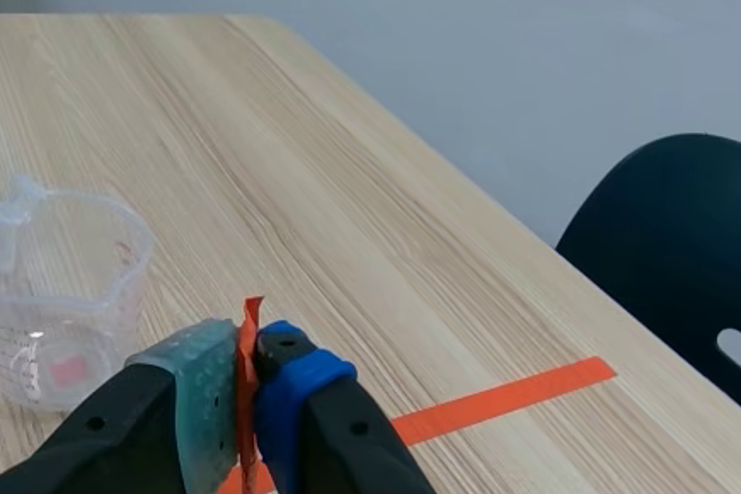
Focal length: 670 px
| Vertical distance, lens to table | 11 in |
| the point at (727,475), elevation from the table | 0 in |
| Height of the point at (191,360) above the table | 8 in |
